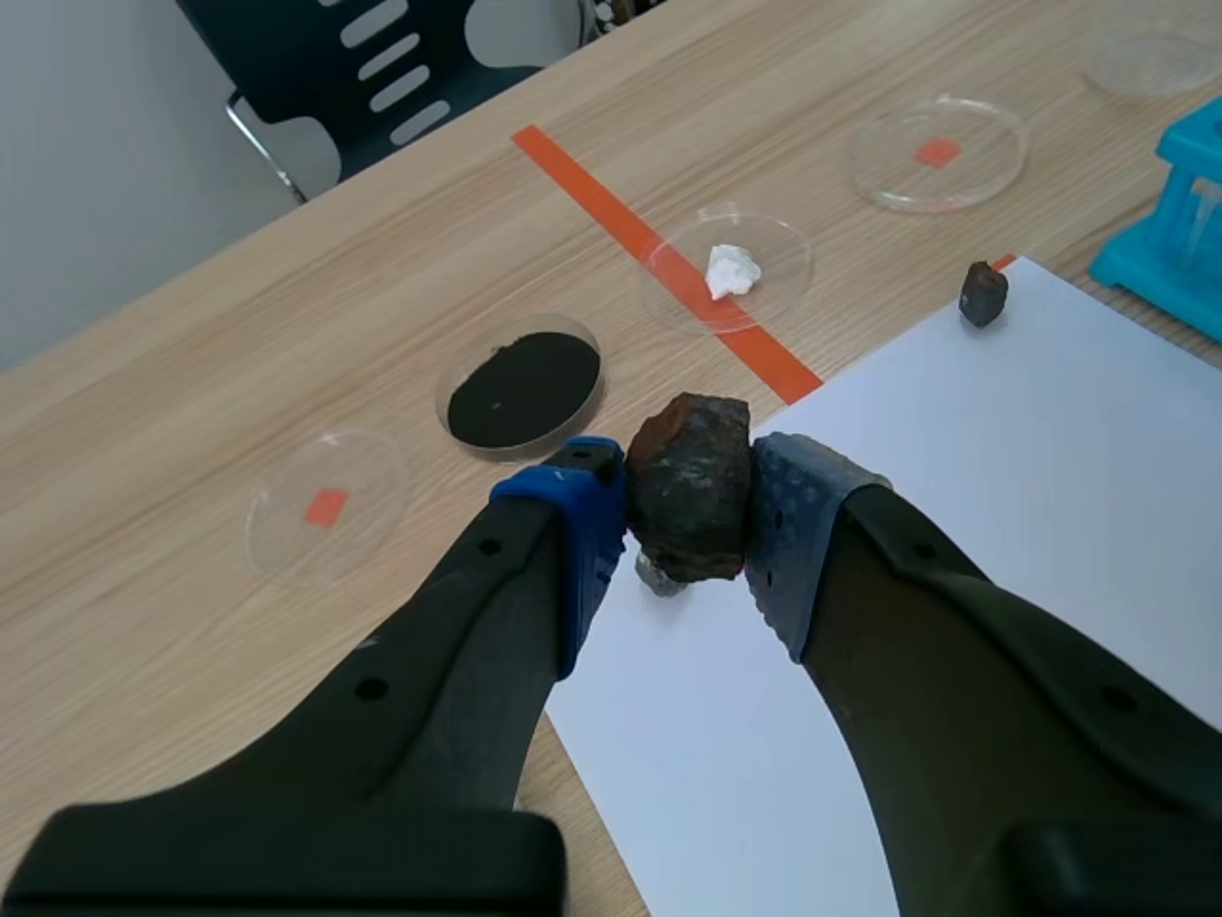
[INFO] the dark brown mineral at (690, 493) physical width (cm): 2
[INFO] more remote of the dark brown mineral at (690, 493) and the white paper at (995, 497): white paper
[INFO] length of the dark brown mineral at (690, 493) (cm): 4
